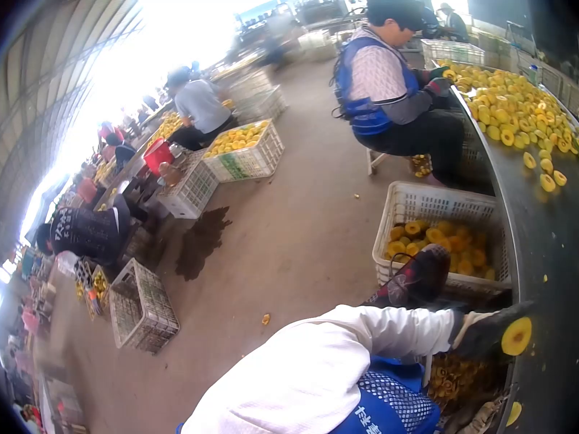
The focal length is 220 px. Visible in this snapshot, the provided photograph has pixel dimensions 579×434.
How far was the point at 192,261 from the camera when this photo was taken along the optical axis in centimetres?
129.0

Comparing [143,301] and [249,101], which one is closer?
[143,301]

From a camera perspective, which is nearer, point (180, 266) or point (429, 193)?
point (429, 193)

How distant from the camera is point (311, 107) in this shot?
2.27 m

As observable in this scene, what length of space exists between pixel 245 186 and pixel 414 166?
1.16 meters

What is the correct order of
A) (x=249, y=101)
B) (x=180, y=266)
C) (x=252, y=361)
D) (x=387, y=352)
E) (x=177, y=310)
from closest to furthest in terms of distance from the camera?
(x=252, y=361) → (x=387, y=352) → (x=177, y=310) → (x=180, y=266) → (x=249, y=101)

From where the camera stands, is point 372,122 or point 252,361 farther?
point 372,122

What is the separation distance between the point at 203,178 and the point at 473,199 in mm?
1680

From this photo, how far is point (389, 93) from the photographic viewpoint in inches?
26.16

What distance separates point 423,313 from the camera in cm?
27.6

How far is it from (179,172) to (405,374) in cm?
167.9

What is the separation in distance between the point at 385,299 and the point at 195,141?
206.9cm

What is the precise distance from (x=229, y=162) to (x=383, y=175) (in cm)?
102.7

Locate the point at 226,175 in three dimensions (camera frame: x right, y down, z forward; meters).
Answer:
(-0.488, -0.316, 1.642)

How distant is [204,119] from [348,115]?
141.3 centimetres

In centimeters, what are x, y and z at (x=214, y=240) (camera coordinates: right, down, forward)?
(-47.6, 14.6, 134.0)

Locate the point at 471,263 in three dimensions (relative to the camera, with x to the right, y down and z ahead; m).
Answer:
(0.692, 0.174, 0.623)

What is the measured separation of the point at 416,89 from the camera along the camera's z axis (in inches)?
29.94

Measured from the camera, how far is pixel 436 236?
0.73 metres

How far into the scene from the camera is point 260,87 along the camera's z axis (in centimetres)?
199.3

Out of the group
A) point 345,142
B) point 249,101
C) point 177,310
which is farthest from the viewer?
point 249,101

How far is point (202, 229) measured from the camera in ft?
4.79

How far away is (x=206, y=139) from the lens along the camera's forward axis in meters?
2.03
